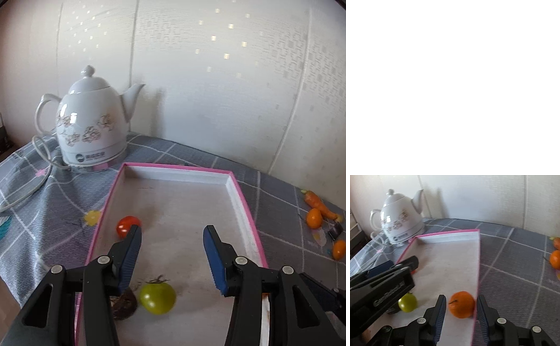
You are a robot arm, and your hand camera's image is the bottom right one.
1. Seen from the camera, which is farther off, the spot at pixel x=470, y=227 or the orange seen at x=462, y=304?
The spot at pixel x=470, y=227 is the more distant one.
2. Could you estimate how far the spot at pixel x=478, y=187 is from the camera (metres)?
About 0.314 metres.
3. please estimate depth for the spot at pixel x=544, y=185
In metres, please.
Roughly 0.192 metres.
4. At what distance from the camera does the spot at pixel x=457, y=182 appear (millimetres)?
About 339 millimetres from the camera.
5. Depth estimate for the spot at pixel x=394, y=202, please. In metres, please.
Estimated at 0.322 metres.
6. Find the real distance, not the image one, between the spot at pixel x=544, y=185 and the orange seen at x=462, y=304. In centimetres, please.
approx 33.5 centimetres
